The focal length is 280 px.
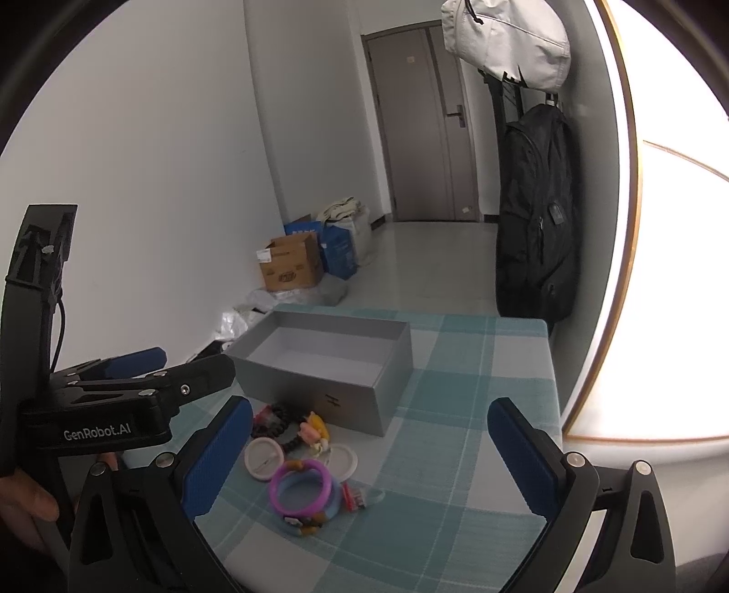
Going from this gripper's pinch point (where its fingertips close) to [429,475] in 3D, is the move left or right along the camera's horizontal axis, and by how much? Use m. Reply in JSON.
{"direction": "right", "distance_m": 0.044}

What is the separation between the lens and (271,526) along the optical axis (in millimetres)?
163

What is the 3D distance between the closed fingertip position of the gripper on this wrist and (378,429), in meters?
0.12

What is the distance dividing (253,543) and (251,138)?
1516mm

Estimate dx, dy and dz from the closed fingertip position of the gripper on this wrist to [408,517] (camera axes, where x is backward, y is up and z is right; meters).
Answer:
(-0.034, -0.108, 0.025)

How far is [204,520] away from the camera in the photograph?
0.16m

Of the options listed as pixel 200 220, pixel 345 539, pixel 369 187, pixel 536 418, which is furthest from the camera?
pixel 369 187

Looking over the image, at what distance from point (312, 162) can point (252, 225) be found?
0.68m

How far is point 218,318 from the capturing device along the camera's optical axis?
113.9 cm

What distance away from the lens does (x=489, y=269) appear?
1.46 m

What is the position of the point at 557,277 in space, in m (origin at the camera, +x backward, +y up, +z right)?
(-0.412, 0.069, 0.327)

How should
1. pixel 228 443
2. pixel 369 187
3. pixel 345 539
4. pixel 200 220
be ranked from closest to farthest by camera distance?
pixel 228 443
pixel 345 539
pixel 200 220
pixel 369 187

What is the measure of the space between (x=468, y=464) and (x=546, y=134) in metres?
0.50

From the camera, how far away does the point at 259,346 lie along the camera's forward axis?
32.6 cm

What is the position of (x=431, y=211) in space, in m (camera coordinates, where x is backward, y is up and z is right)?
(-2.465, 0.982, 0.558)

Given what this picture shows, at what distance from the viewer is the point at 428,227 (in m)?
2.34

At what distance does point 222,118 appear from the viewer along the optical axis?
3.018 feet

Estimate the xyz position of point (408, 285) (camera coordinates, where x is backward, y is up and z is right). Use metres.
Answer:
(-1.436, 0.163, 0.187)

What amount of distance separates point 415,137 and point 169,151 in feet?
6.70

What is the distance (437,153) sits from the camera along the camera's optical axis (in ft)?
6.99

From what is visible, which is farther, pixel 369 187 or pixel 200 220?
pixel 369 187

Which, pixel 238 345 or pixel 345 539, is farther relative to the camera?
pixel 238 345

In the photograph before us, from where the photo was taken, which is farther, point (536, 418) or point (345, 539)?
point (536, 418)

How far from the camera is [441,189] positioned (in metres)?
2.31

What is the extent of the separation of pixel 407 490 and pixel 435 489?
2.2cm

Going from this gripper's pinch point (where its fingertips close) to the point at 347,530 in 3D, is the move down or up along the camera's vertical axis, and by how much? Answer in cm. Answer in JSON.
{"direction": "down", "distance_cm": 11.8}

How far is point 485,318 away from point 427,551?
0.980 ft
